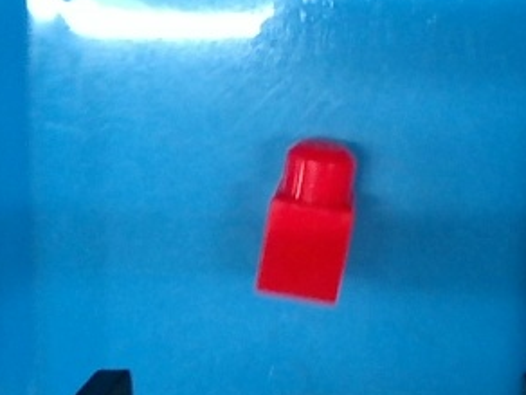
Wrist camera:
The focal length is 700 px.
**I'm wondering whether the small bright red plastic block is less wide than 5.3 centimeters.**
Yes.

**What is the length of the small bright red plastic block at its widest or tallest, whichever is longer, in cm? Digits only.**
6.1

